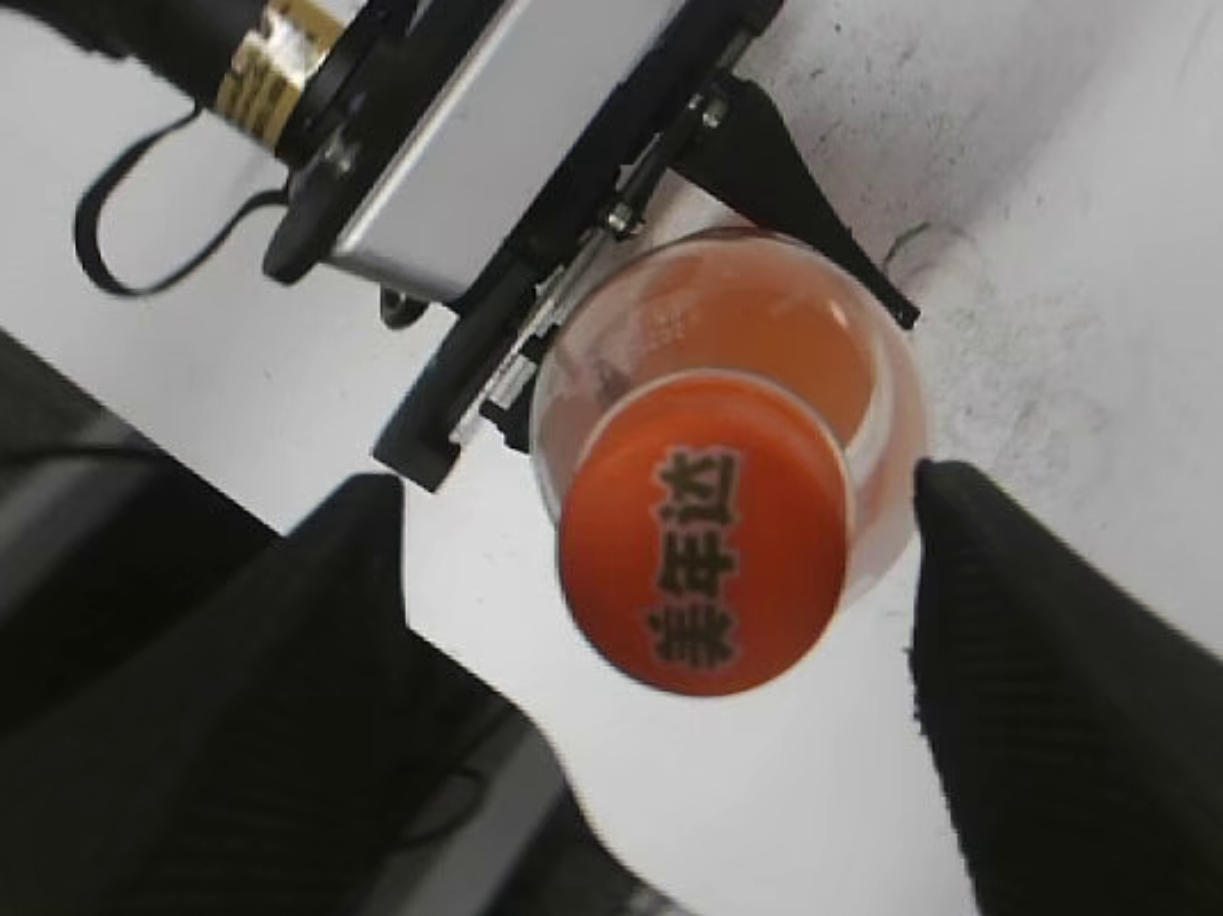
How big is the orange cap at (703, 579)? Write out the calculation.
True span ≈ 3.1 cm
Edges: (703, 374), (703, 695)
Apparent span = 695 − 374 = 321 px
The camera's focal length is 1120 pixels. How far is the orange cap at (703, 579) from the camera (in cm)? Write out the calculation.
Depth = focal length × true span / apparent span = 1120 × 3.1 / 321 = 10.8 cm
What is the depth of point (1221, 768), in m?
0.07
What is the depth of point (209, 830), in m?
0.07
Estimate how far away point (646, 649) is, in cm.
10.8
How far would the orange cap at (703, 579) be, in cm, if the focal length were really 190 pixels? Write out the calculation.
Depth = focal length × true span / apparent span = 190 × 3.1 / 321 = 1.8 cm
